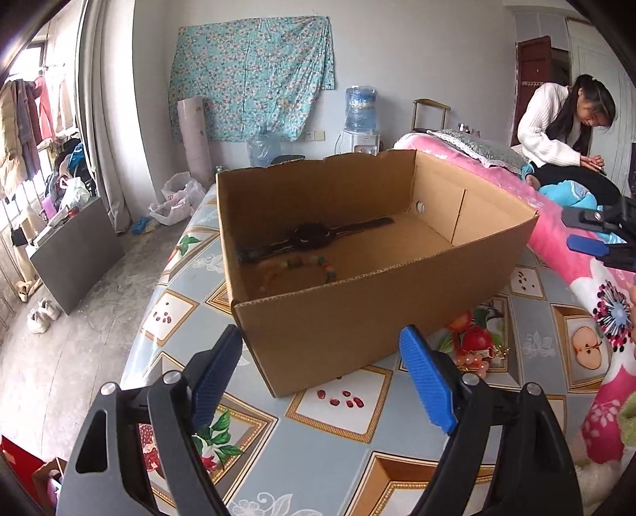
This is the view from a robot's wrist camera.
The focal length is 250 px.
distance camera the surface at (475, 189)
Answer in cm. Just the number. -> 25.5
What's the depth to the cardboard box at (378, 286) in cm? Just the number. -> 12.0
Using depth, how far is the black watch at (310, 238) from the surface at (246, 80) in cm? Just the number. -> 191.0
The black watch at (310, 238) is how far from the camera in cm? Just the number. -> 31.6
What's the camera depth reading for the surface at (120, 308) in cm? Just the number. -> 83.3
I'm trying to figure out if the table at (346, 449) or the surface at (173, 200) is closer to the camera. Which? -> table at (346, 449)
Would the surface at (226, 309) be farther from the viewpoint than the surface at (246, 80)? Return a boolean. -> False
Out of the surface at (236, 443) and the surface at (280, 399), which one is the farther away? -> surface at (280, 399)
